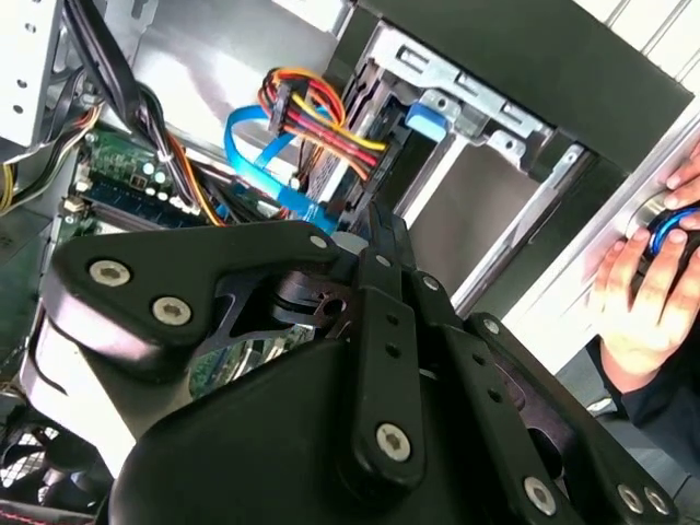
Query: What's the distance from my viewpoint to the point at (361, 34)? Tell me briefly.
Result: Looks like 14.8 cm.
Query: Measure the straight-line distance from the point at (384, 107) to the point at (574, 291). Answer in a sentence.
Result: It's about 34.0 cm.
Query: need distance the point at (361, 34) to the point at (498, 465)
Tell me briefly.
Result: 13.7 cm
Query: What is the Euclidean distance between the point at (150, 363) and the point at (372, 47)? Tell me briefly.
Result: Roughly 12.8 cm in a straight line.
